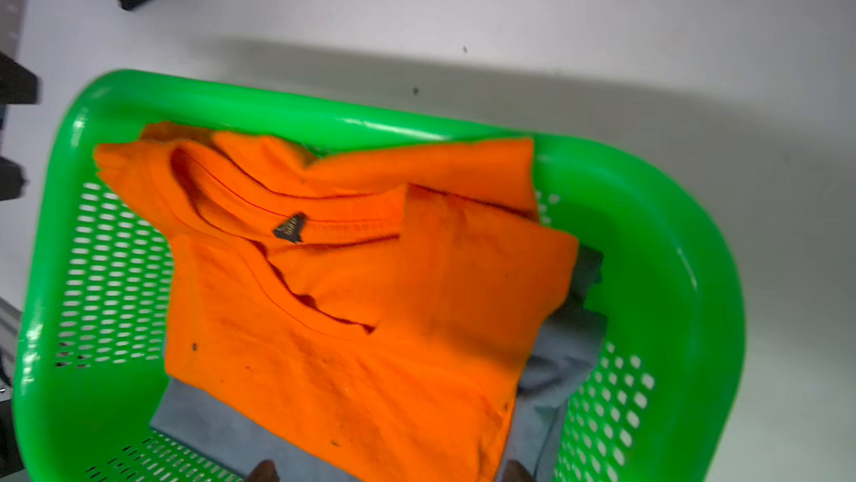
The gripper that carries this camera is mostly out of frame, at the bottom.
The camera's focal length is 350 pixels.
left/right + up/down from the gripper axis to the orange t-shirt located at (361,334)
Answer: 14 millimetres left, 21 millimetres down
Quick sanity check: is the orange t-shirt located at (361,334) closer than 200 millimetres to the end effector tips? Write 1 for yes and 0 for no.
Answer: 1
